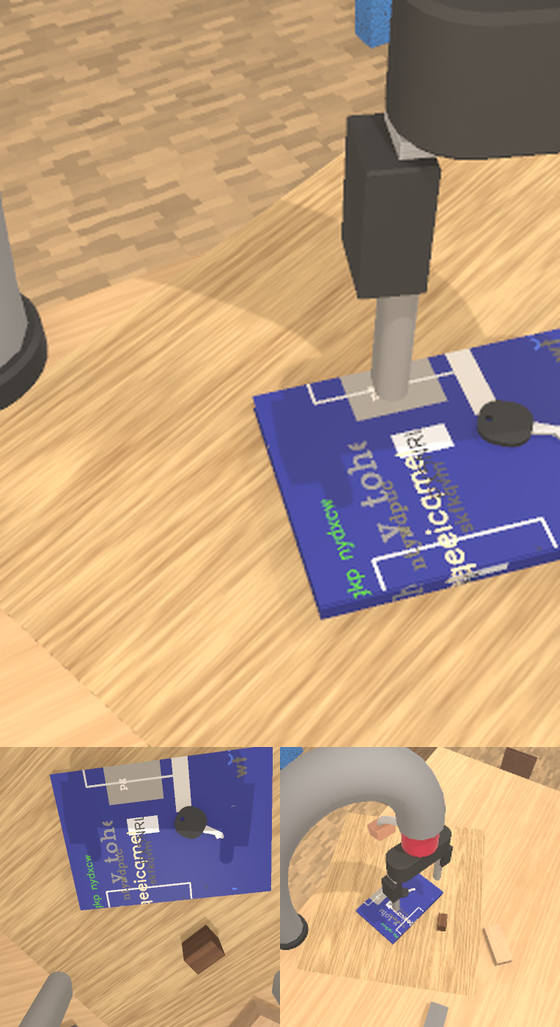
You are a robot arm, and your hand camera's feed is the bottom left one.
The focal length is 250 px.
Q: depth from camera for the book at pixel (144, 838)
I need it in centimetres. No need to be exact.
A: 23 cm
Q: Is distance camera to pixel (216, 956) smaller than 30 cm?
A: yes
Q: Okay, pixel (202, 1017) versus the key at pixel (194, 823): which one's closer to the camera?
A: the key at pixel (194, 823)
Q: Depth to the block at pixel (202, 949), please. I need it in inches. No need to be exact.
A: 9 in
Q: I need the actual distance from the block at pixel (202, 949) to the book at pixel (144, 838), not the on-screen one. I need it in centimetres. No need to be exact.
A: 12 cm
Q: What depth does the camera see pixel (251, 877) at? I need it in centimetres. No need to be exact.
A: 23 cm
